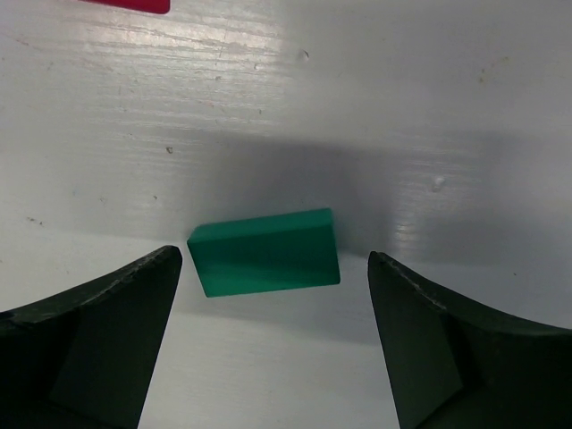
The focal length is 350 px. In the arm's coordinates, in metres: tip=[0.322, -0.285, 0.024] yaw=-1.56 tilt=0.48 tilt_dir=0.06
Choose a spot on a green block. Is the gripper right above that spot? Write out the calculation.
Green block: pixel (281, 252)
Going straight down, the gripper lands at: (271, 257)
Gap right in the picture ≈ 0.005 m
Gap up in the picture ≈ 0.004 m
Picture right, in the arm's axes = (cos(yaw), sin(yaw)) = (cos(-1.56), sin(-1.56)) = (0.011, -1.000)
Picture up, in the arm's axes = (-sin(yaw), cos(yaw)) = (1.000, 0.011)
Move = gap right · picture right + gap up · picture up = 0.005 · (0.011, -1.000) + 0.004 · (1.000, 0.011) = (0.004, -0.005) m
Goal = tip + move = (0.322, -0.285) + (0.004, -0.005) = (0.326, -0.290) m
Distance to move = √(0.004² + (-0.005)²) = 0.006 m
Lined up (within 0.02 m)? 0.006 < 0.02, so yes
